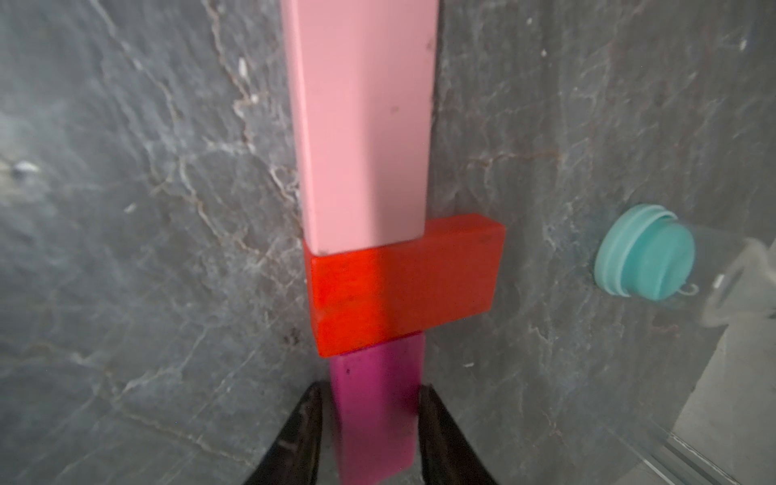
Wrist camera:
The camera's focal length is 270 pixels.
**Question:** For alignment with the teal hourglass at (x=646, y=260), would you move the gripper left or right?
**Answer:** Right.

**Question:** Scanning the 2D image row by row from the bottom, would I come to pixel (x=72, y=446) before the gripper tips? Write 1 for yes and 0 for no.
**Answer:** 1.

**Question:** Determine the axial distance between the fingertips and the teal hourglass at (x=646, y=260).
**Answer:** Approximately 4.0 cm.

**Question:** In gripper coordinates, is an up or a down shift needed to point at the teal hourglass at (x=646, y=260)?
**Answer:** Up.

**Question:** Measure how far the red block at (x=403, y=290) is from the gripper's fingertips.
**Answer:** Approximately 4.5 cm.

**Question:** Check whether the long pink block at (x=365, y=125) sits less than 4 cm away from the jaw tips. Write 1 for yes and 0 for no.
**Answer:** 0

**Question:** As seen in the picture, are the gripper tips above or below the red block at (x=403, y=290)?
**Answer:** Below.

